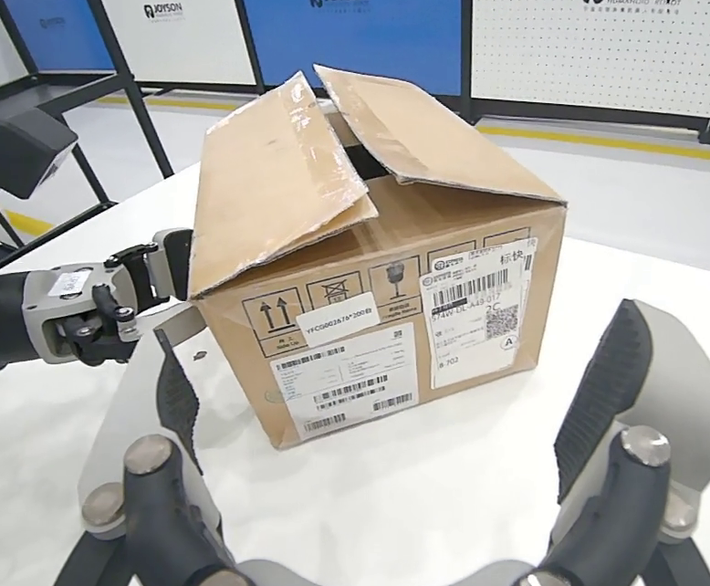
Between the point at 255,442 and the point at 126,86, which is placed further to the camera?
the point at 126,86

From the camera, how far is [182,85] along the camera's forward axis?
328.0cm

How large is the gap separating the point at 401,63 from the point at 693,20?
1.439m

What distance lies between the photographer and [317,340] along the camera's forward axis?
0.992 ft

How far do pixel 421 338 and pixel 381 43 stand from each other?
254.9 cm

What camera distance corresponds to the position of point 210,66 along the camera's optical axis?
304.7 centimetres

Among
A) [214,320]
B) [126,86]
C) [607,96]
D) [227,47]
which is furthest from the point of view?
[227,47]

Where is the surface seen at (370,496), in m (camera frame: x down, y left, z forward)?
(0.153, -0.010, 0.327)

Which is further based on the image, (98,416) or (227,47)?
(227,47)

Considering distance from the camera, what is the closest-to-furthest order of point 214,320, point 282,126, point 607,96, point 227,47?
point 214,320 < point 282,126 < point 607,96 < point 227,47

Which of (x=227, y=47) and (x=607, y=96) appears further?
(x=227, y=47)

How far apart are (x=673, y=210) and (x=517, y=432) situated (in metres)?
1.652

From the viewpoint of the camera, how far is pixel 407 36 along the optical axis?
2347mm

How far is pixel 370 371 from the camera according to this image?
0.333 metres

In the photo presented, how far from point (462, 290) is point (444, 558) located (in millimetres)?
176

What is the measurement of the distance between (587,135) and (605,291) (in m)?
2.007

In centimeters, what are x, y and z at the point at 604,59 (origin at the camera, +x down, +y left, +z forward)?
(-108.7, -116.7, 193.2)

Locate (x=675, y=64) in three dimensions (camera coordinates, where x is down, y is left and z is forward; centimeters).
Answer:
(-101.7, -143.0, 178.4)

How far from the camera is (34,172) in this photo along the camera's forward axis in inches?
10.10

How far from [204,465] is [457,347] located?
0.221 meters

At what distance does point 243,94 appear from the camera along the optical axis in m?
3.089

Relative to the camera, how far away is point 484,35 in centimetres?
215.4

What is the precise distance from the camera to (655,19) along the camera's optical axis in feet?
5.655
